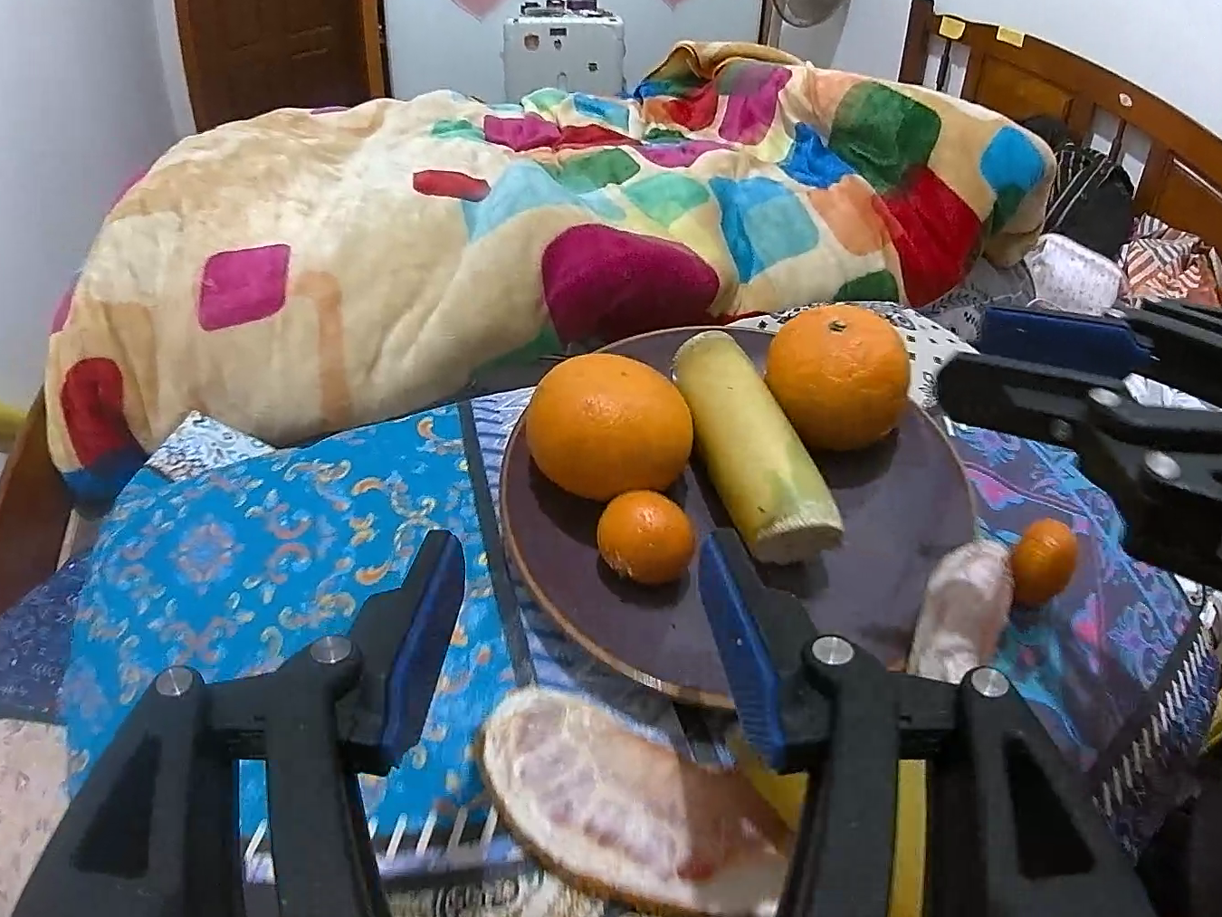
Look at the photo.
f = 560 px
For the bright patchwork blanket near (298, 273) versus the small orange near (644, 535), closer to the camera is the small orange.
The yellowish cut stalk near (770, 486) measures 36 millimetres across.
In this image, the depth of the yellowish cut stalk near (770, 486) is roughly 178 millimetres.
